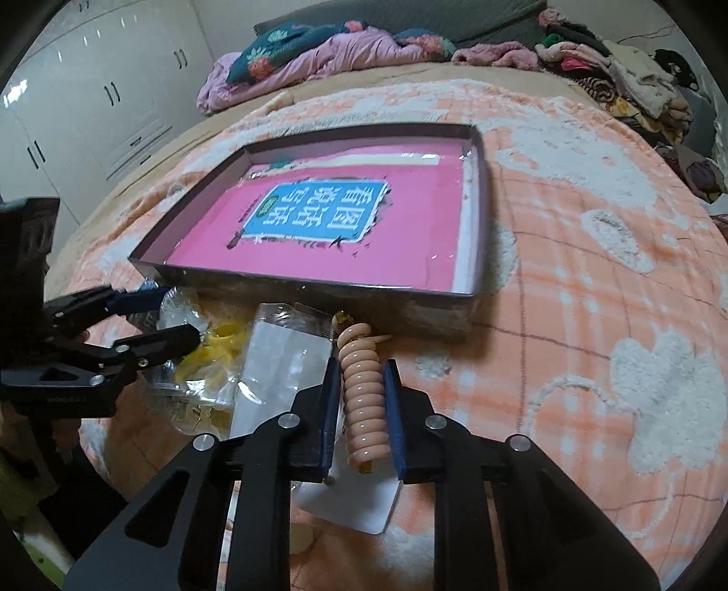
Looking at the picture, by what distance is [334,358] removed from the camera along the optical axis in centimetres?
12.5

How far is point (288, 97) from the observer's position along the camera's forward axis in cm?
64.1

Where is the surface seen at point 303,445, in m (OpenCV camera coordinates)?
(-0.016, 0.041, 0.069)

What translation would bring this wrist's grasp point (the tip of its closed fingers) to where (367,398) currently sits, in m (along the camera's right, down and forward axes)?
(0.001, 0.003, -0.023)

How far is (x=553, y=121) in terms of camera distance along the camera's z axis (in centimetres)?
32.0

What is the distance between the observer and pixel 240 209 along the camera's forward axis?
0.266m

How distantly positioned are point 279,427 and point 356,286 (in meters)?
0.067

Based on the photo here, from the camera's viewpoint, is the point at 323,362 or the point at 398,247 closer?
the point at 323,362

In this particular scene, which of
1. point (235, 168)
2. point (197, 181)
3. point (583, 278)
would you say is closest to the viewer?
point (583, 278)

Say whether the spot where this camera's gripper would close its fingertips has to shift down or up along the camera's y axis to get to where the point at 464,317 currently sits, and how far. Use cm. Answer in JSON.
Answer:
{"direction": "up", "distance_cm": 2.8}

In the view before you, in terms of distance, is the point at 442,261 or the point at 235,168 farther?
the point at 235,168

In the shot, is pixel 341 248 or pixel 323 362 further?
pixel 341 248

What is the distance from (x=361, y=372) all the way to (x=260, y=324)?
57 mm

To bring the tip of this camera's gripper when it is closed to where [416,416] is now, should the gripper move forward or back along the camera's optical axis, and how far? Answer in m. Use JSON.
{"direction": "back", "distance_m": 0.049}

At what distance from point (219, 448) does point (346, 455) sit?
0.211 feet

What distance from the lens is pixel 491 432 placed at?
0.105 m

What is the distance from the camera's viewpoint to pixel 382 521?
90mm

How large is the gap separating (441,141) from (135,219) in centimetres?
53.5

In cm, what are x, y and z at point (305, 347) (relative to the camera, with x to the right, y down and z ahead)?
(-2.7, 2.3, 12.9)

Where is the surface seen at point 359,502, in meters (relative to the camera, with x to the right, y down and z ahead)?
(-0.001, 0.087, 0.096)

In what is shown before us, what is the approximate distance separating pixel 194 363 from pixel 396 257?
5.46 inches

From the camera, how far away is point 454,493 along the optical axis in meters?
0.048

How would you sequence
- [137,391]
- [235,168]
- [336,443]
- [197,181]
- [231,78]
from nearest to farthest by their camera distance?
[336,443]
[137,391]
[235,168]
[197,181]
[231,78]

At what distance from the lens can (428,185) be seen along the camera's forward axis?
0.743ft

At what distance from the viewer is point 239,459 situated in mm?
62

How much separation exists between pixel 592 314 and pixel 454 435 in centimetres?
12.3

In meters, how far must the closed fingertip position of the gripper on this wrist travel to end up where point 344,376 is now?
0.016
